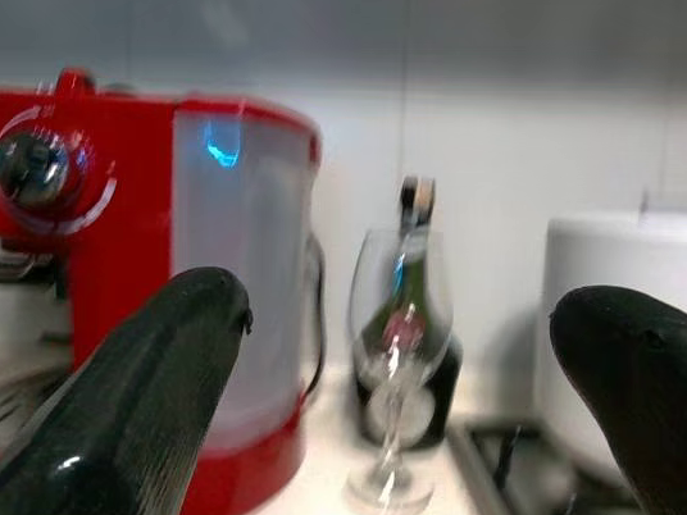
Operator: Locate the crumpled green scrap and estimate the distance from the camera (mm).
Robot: I don't see any crumpled green scrap in this image.
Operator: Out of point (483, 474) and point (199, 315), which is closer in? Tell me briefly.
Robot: Between point (483, 474) and point (199, 315), the one more in the foreground is point (199, 315).
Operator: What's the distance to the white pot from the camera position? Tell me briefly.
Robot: Relative to the camera, the white pot sits at a depth of 300 mm.
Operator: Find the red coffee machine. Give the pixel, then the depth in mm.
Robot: (145, 250), 321 mm
